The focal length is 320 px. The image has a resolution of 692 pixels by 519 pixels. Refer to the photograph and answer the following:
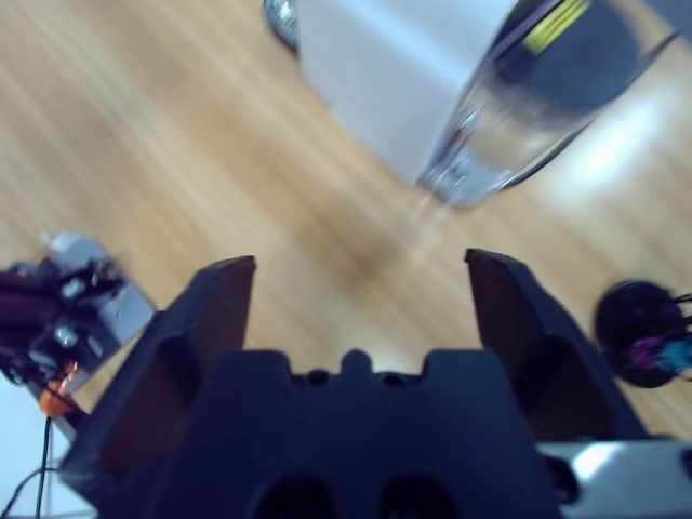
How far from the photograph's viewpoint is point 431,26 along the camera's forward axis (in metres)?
0.190

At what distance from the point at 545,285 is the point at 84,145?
1.677 ft

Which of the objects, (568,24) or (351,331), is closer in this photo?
(568,24)

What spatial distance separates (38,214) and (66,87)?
0.150m

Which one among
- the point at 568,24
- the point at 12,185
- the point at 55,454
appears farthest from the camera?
the point at 12,185

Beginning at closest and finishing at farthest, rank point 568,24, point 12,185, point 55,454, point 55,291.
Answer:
point 568,24 → point 55,291 → point 55,454 → point 12,185

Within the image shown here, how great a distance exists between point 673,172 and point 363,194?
0.369 meters

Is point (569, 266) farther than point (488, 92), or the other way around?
point (569, 266)

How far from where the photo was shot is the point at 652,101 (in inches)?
15.01

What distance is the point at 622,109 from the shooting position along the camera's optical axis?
37.7 cm

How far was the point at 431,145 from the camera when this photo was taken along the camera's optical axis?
26.6 centimetres

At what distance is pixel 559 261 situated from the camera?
34.4cm

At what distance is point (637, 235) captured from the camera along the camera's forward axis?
0.353m

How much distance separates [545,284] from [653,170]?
0.659ft

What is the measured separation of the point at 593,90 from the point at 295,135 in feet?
0.876

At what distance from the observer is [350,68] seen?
275mm

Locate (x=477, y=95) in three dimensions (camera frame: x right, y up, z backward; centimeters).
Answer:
(8.0, 11.7, -20.9)

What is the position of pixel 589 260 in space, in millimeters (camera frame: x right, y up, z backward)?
(254, 16, -346)

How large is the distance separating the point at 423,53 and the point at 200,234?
25.6cm

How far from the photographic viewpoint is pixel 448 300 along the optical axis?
0.331 meters

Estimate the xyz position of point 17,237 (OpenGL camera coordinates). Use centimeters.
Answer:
(-34.3, 3.8, -31.6)

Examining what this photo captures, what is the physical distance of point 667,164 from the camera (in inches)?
14.53

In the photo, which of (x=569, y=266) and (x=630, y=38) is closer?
(x=630, y=38)
